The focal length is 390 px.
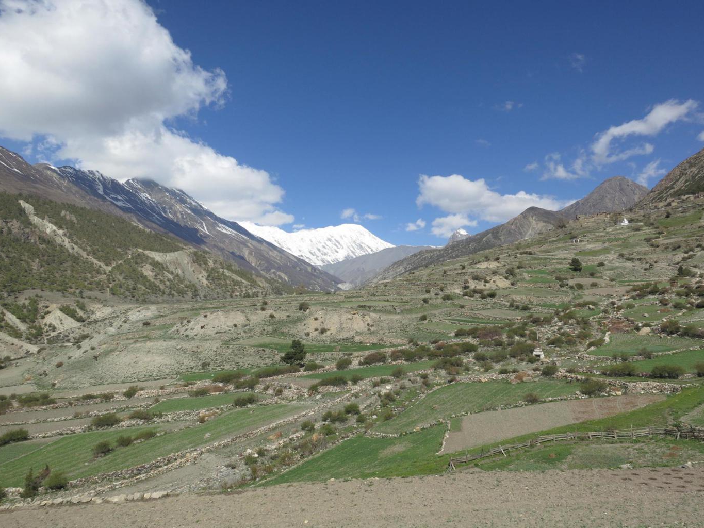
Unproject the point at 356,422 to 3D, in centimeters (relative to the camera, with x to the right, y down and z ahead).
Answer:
(44, 1341, 3293)

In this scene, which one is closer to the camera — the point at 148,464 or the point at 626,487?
the point at 626,487

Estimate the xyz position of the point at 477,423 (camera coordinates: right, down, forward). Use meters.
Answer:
(9.24, 11.69, 28.12)

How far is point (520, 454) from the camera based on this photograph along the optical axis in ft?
70.8

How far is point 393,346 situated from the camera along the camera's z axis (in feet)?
201

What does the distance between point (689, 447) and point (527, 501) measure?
33.1 ft

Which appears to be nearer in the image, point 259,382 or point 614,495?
point 614,495

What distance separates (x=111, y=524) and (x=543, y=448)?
2285 centimetres

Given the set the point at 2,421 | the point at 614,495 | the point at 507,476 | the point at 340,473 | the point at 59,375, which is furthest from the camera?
the point at 59,375

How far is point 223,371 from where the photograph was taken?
185ft

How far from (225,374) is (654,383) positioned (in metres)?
46.3

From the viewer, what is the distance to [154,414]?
39.2 meters

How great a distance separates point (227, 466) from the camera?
87.4 ft

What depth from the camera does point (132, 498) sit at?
2264cm

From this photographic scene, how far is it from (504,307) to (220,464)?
210ft

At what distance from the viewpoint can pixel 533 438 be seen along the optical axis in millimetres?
23171

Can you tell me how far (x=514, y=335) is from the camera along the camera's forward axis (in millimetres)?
56011

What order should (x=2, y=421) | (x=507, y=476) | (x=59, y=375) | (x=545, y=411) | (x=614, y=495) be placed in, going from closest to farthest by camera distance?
1. (x=614, y=495)
2. (x=507, y=476)
3. (x=545, y=411)
4. (x=2, y=421)
5. (x=59, y=375)

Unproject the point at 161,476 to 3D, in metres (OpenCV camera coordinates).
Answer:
(-12.47, 14.05, 26.24)

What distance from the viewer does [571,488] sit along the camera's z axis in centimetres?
1688

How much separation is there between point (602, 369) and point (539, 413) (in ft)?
40.8

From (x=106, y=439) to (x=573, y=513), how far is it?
116 ft

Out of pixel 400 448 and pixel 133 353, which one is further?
pixel 133 353
